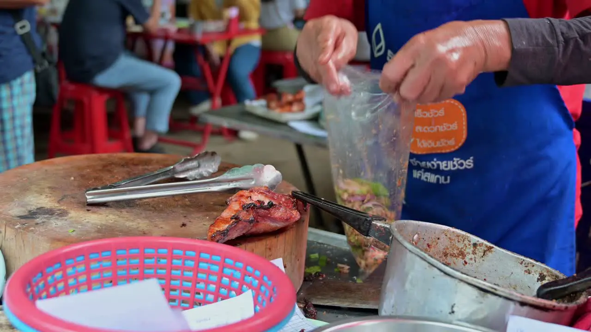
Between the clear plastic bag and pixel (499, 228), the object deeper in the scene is pixel (499, 228).
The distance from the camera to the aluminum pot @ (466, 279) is 794 mm.
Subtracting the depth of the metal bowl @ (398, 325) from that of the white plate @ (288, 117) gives 1290 mm.
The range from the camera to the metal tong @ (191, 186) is 1113 mm.
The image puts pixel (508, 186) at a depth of 1276 mm.
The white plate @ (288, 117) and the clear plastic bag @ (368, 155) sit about 990 mm from each other.
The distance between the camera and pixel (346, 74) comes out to 1129 mm.
